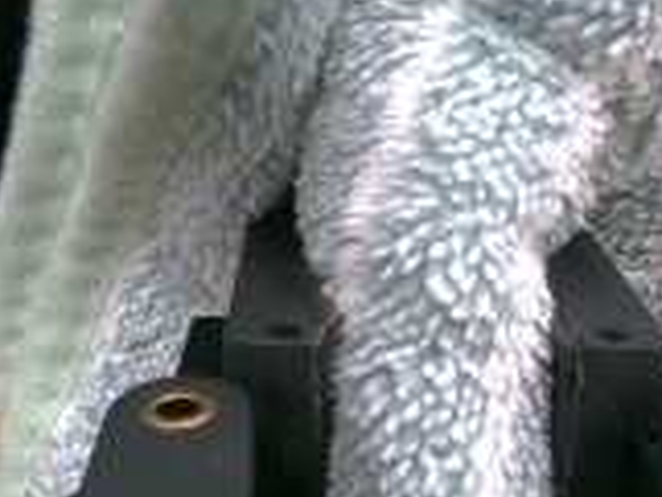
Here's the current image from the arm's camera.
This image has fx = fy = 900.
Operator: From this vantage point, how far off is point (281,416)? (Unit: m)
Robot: 0.073m.
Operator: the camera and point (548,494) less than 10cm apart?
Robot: Yes.
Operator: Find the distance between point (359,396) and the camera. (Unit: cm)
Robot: 7.4cm.
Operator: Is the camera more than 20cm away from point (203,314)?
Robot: No.
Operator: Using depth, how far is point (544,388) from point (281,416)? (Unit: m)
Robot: 0.022m.
